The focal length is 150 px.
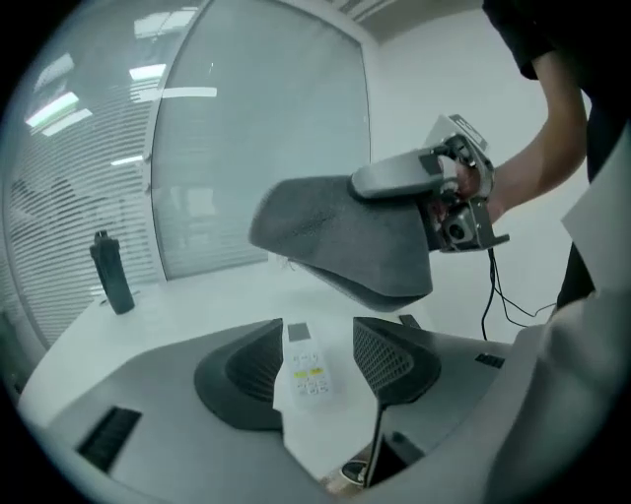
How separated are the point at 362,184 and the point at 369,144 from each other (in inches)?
39.80

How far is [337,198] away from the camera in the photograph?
126 mm

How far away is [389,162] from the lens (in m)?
0.11

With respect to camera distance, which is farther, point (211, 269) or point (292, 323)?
point (211, 269)

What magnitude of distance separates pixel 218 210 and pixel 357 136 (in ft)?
2.85

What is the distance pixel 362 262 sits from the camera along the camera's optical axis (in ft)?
0.40

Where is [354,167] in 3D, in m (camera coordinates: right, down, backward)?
(0.226, -0.501, -0.801)

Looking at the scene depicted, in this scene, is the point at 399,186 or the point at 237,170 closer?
the point at 399,186

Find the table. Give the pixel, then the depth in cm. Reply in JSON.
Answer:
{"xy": [198, 305], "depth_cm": 29.8}

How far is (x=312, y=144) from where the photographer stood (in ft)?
2.05

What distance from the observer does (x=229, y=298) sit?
33.5cm

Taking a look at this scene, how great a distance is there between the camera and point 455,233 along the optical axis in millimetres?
134

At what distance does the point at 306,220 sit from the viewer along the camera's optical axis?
0.421 ft

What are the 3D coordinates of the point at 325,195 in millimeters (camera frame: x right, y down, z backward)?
(8, -51, -128)

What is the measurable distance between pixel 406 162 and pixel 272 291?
1.220 feet

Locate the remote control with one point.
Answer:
(306,372)

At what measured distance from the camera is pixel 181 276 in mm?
449

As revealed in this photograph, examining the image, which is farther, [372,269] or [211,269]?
[211,269]

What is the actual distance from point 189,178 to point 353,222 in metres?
0.60
